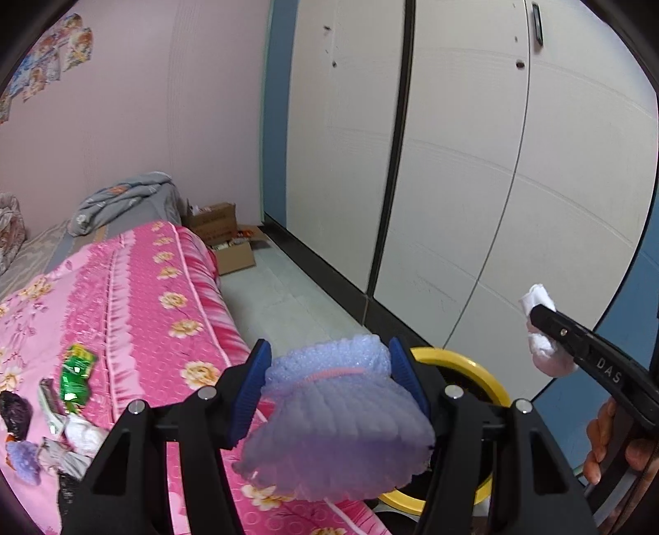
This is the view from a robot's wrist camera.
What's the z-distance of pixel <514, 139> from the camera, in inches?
15.9
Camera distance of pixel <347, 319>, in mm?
1211
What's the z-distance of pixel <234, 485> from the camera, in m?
0.172
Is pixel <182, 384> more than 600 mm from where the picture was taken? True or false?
False.
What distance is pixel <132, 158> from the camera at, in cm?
102.7
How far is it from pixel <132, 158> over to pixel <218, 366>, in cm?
151.4
